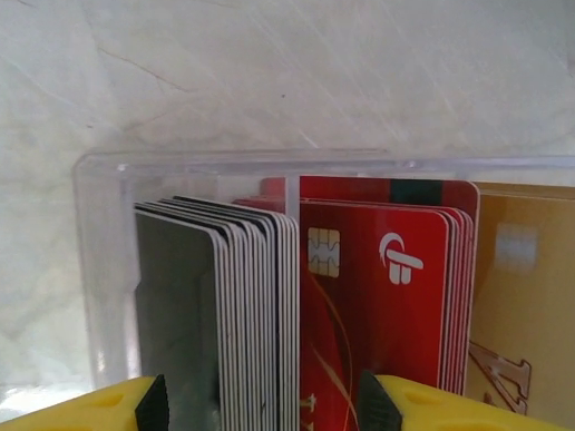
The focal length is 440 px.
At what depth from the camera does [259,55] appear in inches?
5.18

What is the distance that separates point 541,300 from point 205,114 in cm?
9.7

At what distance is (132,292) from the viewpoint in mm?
131

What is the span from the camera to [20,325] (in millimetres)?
124

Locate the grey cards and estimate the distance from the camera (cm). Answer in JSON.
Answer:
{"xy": [241, 334], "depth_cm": 8.5}

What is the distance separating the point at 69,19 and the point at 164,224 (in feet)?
0.22

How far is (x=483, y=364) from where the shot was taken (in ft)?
0.34

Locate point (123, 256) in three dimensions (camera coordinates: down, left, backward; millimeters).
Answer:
(12, 50, -129)

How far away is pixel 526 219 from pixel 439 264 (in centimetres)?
2.4

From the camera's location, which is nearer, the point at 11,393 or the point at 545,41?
the point at 11,393

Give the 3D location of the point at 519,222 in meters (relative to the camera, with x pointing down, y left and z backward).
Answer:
(0.001, -0.049, -0.095)

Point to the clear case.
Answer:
(104,255)

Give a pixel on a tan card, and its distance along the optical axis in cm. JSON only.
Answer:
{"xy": [541, 301], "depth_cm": 9.3}

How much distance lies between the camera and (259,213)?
3.58 inches

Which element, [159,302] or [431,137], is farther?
[431,137]

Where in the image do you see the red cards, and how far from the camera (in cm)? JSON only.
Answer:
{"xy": [373, 301], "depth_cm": 9.4}

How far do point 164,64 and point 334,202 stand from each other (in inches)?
2.62

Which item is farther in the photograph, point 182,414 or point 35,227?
point 35,227

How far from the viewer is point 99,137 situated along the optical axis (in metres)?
0.12

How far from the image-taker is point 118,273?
0.13 m

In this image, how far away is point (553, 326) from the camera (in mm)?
91
